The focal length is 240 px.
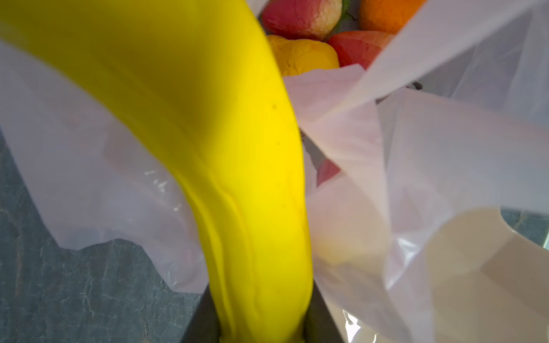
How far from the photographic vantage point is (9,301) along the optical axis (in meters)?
0.276

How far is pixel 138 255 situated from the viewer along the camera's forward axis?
270mm

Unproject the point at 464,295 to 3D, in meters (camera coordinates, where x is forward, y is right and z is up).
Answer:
(0.241, 0.169, -0.103)

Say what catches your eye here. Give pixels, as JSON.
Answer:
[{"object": "banana", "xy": [206, 107]}]

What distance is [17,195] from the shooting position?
264 millimetres

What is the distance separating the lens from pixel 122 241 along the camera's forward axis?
26.8 cm

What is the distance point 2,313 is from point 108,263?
0.151 metres

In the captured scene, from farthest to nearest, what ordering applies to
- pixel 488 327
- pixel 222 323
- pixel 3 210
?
pixel 3 210 → pixel 488 327 → pixel 222 323

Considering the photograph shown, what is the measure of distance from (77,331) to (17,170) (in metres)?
0.191

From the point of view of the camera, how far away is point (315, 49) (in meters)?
0.191

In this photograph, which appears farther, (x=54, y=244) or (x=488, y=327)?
(x=54, y=244)

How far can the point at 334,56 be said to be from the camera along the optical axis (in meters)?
0.201

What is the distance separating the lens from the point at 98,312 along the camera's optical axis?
0.908ft

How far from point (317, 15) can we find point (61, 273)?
379 mm

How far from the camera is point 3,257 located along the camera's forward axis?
27.1cm

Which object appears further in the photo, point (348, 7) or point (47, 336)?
point (47, 336)

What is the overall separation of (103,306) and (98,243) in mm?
69

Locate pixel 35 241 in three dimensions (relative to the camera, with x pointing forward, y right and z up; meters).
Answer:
(0.269, -0.284, -0.078)
